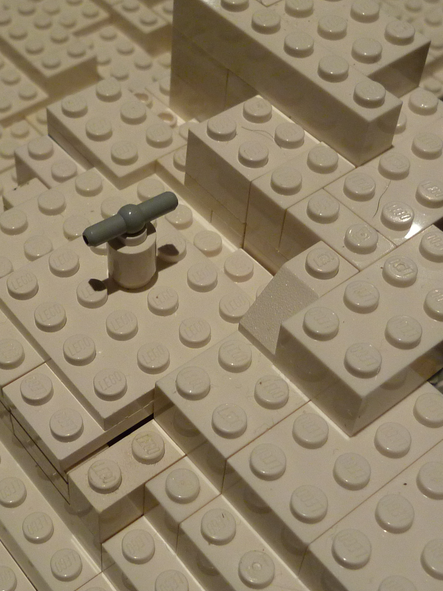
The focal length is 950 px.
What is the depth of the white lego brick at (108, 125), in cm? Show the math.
Edges: (55, 103), (153, 171)
Physical size ≈ 2.3 cm
Size in pixels = √((153 − 55)² + (171 − 103)²) = 119 px
Depth = focal length × physical size ÷ size in pixels = 950 × 2.3 ÷ 119 = 18.4 cm
